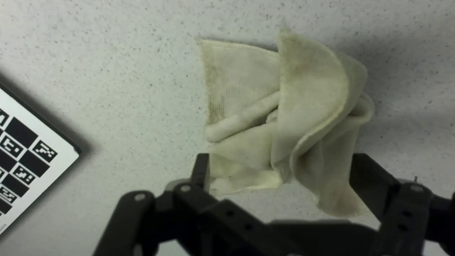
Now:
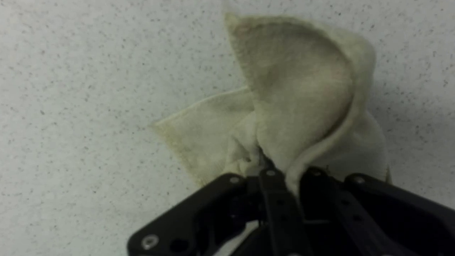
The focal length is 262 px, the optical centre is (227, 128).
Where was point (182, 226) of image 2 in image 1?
on the gripper
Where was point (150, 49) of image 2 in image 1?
out of view
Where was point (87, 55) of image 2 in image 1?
[397, 24]
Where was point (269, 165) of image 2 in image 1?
on the gripper
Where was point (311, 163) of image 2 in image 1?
moved
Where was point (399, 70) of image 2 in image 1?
out of view
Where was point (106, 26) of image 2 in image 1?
out of view
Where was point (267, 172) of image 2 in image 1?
on the gripper
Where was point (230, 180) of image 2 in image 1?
on the gripper
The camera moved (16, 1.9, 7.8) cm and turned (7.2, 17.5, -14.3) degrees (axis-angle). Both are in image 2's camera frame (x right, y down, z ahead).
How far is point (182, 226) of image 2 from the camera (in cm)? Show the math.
Match in image 1: it moves with the camera, so can't triangulate
Depth ≈ 9.2 cm
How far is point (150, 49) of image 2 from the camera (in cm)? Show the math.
Match in image 1: out of view, so can't triangulate
Depth ≈ 15.8 cm
